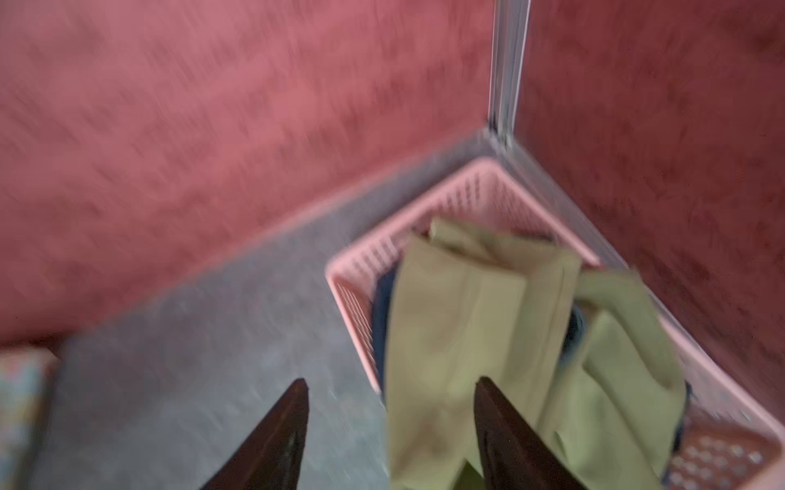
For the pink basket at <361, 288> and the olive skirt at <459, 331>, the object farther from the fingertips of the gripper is the pink basket.
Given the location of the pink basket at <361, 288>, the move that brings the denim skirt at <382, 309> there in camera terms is 32 millimetres left, 12 millimetres up and 70 millimetres forward.
